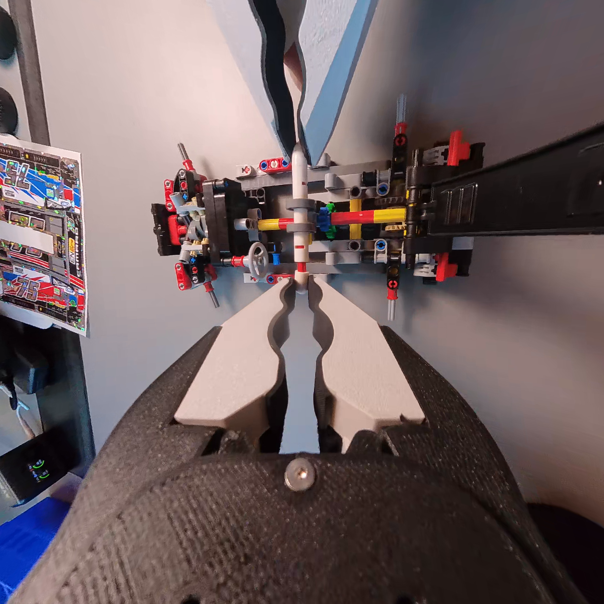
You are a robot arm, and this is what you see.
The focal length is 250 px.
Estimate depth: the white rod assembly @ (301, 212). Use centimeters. 13
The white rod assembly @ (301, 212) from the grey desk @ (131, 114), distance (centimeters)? 21
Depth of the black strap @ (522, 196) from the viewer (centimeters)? 8
